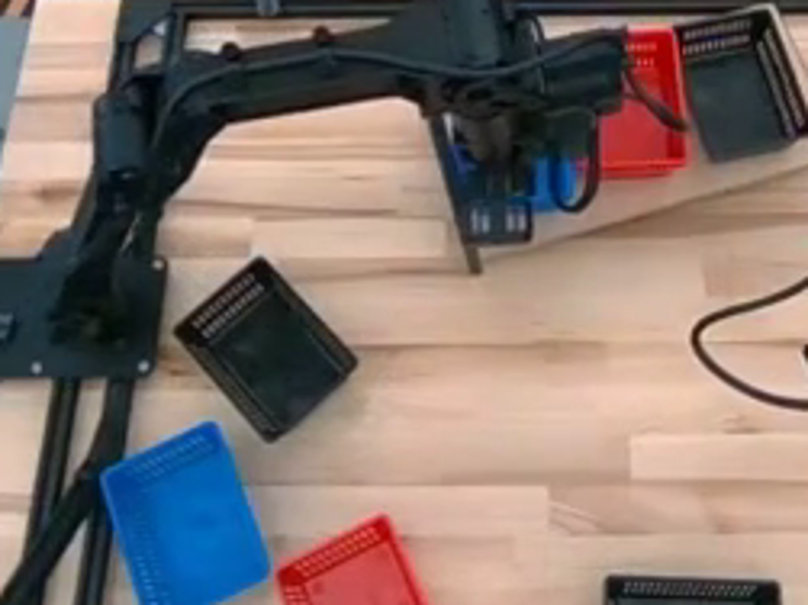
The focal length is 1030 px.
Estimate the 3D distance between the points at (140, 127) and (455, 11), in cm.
23.9
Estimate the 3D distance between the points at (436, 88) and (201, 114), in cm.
15.4
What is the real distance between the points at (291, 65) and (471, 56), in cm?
12.1
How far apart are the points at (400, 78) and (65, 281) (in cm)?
40.1
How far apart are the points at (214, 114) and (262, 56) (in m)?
0.05
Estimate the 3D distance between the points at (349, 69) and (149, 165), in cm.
15.1
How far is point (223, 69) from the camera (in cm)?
68.3
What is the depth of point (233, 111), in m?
0.69
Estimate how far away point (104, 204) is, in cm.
73.6
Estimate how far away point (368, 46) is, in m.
0.69
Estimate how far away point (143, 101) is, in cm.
73.1
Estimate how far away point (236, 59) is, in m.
0.69
